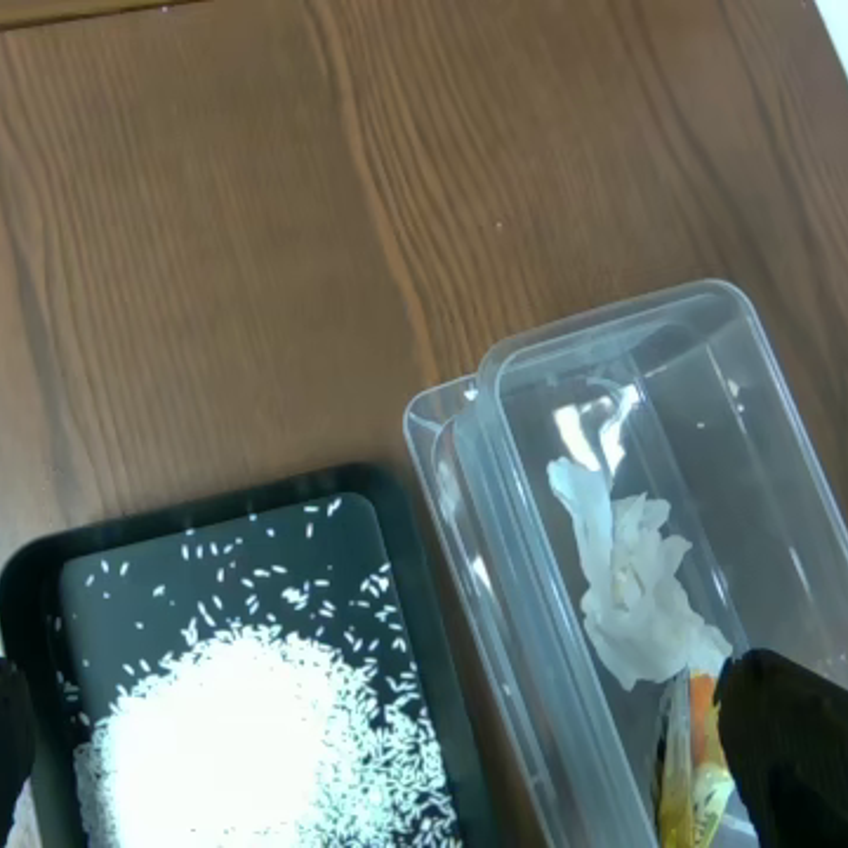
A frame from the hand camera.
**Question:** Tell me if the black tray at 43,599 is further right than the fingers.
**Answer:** no

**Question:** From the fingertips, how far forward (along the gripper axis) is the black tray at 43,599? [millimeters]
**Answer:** 218

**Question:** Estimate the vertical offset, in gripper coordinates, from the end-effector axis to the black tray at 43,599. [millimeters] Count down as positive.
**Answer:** 162

